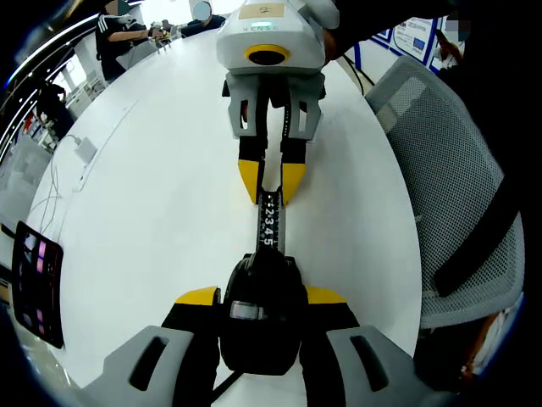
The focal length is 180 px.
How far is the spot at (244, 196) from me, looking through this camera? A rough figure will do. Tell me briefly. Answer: The depth is 20 cm.
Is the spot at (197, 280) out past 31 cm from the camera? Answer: no
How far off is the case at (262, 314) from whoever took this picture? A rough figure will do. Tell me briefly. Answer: 8 cm.
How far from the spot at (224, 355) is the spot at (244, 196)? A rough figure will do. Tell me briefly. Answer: Just about 16 cm.
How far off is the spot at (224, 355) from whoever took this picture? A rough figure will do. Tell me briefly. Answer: Depth: 7 cm.
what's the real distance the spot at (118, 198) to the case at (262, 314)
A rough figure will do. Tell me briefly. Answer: About 27 cm.
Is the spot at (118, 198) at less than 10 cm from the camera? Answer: no
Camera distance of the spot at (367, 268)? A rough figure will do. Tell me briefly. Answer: The spot at (367, 268) sits about 17 cm away.
